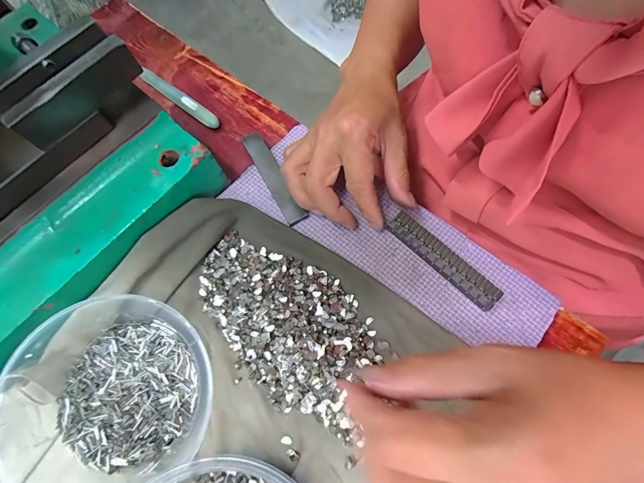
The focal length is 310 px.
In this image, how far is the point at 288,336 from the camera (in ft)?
0.703

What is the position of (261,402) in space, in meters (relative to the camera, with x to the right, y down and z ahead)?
(-0.043, 0.113, 0.221)

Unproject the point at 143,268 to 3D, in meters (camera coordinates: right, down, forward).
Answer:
(-0.130, 0.019, 0.228)

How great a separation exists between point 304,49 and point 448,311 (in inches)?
54.49

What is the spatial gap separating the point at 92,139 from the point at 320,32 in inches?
54.37

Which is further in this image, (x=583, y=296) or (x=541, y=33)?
(x=583, y=296)

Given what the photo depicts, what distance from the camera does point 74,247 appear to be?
21.6 cm

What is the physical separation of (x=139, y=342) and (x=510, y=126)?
0.278 meters

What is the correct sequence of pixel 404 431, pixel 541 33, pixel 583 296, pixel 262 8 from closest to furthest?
pixel 404 431 → pixel 541 33 → pixel 583 296 → pixel 262 8

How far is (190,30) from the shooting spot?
1.353 m

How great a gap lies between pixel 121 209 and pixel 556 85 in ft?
0.883

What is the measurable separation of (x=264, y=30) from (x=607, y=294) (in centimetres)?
149.3

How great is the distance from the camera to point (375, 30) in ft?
0.938

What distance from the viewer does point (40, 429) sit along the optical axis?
0.724 ft

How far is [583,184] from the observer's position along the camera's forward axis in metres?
0.168

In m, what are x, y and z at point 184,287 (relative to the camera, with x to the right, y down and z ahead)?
(-0.105, 0.035, 0.242)

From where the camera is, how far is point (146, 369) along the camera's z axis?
0.700 feet

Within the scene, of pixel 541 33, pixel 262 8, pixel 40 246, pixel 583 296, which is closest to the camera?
pixel 541 33

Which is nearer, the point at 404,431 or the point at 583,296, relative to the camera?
the point at 404,431

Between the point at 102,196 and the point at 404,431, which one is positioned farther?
the point at 102,196

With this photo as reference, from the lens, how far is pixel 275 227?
0.855 ft

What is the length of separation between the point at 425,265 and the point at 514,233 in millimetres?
66

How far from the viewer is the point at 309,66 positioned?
1.303m
